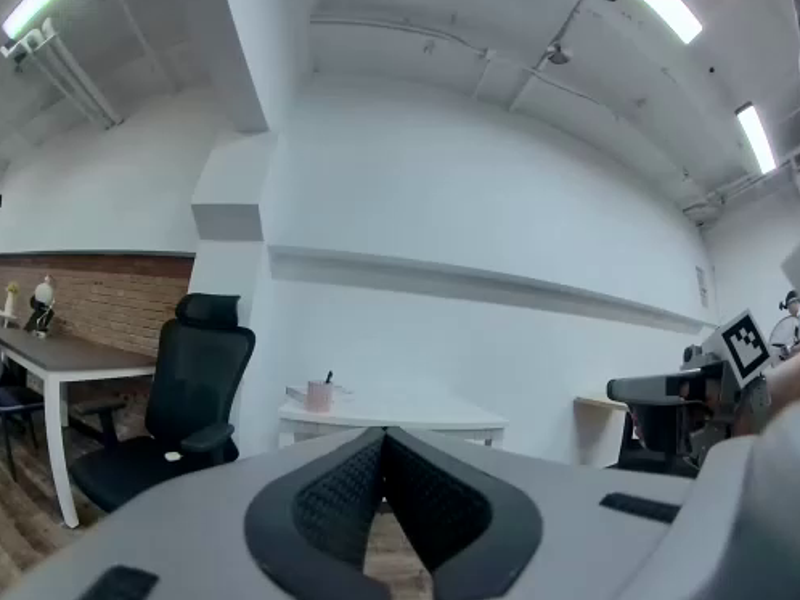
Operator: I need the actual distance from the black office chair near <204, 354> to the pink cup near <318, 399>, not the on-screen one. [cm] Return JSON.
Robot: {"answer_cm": 63.3}
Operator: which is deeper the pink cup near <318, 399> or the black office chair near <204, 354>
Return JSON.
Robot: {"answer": "black office chair"}
